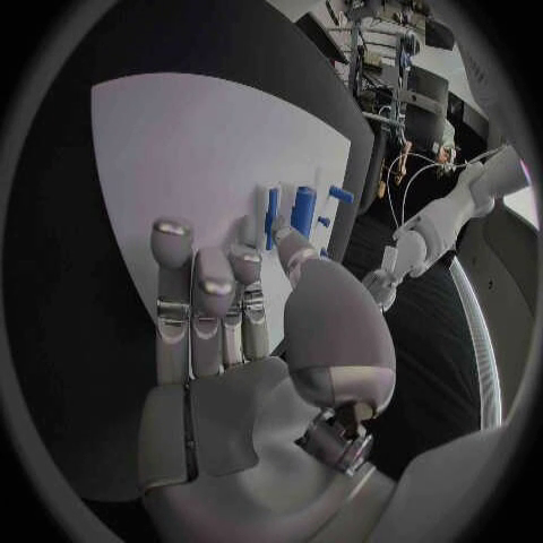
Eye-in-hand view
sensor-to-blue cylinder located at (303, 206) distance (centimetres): 15
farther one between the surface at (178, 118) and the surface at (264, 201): surface at (264, 201)
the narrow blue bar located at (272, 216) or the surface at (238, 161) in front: surface at (238, 161)
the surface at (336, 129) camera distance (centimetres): 19
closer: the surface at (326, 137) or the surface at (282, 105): surface at (282, 105)
